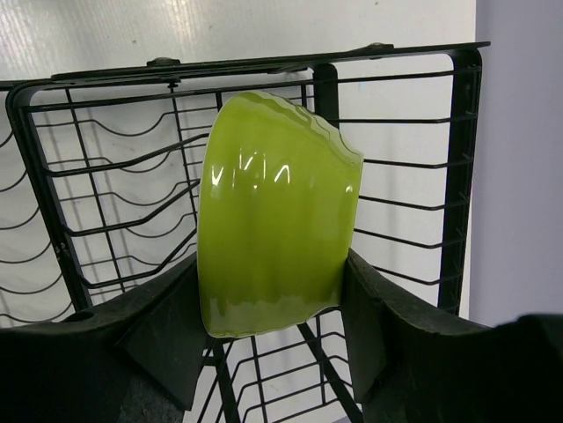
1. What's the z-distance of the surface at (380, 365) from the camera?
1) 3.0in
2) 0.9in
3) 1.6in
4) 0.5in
1) 3.0in
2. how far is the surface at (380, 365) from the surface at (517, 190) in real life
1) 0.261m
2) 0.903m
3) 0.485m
3) 0.485m
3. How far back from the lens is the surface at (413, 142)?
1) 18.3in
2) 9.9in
1) 18.3in
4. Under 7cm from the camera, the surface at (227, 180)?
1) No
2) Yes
1) No
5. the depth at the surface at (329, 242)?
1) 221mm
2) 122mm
2) 122mm
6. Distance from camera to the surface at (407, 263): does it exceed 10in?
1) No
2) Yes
2) Yes
